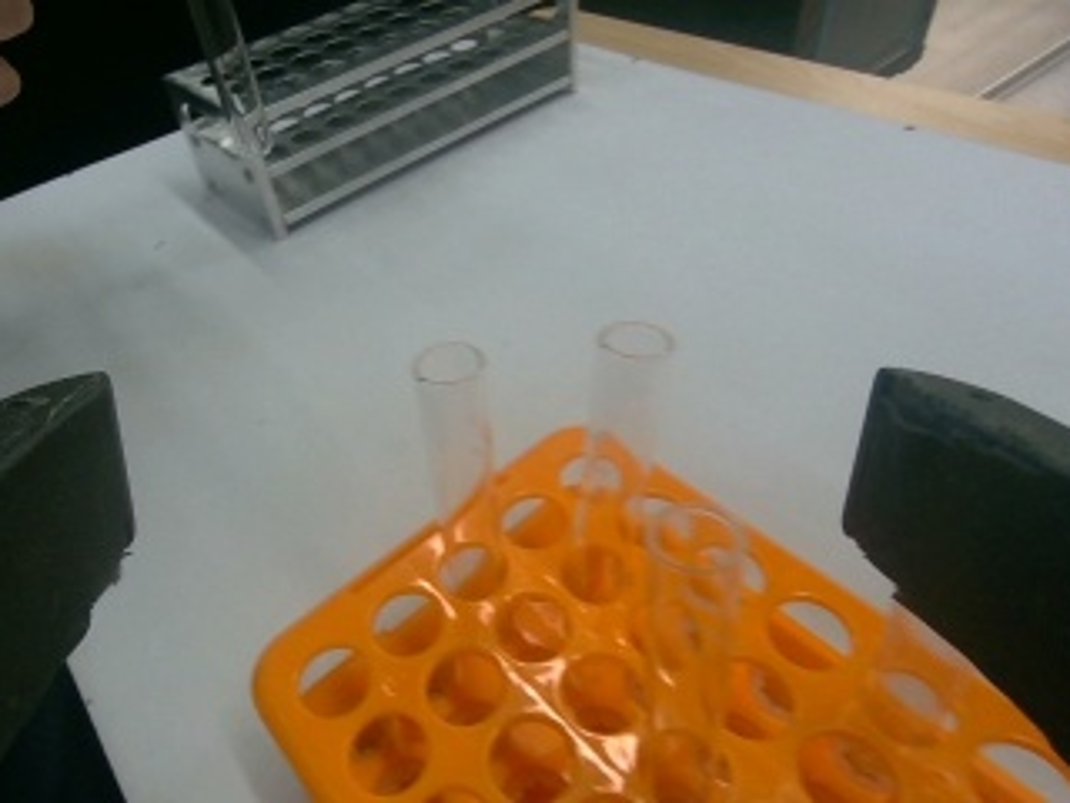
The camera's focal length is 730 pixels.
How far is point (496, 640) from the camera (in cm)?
17.6
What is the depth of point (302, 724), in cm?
16.7
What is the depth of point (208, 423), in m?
0.317
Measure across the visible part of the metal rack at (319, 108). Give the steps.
Physical span ≈ 19.9 cm
Opposite edges: (178, 118), (499, 118)
Span in the image = 499 - 178 = 321 px
